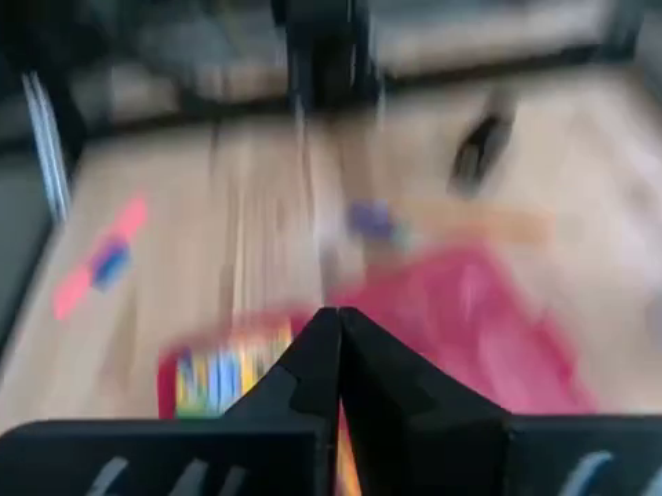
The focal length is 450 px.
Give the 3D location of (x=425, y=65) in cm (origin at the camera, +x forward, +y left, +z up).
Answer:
(63.0, -13.0, 25.4)

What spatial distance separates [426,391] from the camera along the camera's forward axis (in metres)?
0.066

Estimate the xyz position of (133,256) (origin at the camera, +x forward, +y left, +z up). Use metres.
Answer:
(0.479, 0.220, -0.010)

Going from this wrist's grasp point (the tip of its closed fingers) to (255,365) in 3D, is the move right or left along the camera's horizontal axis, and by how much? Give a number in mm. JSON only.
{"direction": "left", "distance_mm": 63}

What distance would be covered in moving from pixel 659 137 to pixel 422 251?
1.009ft

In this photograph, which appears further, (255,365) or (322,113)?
(322,113)

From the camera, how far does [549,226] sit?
453 millimetres

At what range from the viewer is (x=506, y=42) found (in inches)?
25.89

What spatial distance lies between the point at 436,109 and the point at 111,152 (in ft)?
1.471

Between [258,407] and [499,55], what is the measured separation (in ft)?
2.220

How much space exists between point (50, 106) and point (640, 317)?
0.669 metres

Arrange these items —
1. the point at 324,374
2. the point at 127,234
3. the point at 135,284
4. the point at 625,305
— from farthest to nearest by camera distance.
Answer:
1. the point at 127,234
2. the point at 135,284
3. the point at 625,305
4. the point at 324,374

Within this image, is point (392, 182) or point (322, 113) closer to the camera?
point (392, 182)

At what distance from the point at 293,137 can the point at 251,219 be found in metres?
0.147

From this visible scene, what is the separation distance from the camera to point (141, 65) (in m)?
0.527

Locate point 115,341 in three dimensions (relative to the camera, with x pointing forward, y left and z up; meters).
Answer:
(0.414, 0.208, -0.090)

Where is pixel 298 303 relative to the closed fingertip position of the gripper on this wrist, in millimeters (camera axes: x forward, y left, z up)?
(314, 34, -34)

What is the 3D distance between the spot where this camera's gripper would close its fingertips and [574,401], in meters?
0.310

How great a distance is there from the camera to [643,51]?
23.21 inches

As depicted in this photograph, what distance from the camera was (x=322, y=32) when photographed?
508 mm

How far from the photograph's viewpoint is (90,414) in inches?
14.61

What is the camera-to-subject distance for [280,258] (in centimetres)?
46.0

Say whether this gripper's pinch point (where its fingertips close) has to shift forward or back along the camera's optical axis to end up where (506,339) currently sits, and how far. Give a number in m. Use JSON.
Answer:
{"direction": "forward", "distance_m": 0.265}

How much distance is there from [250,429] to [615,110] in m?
0.643

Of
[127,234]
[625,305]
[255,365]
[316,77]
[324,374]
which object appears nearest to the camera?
[324,374]

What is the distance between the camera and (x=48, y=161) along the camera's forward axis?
0.535 m
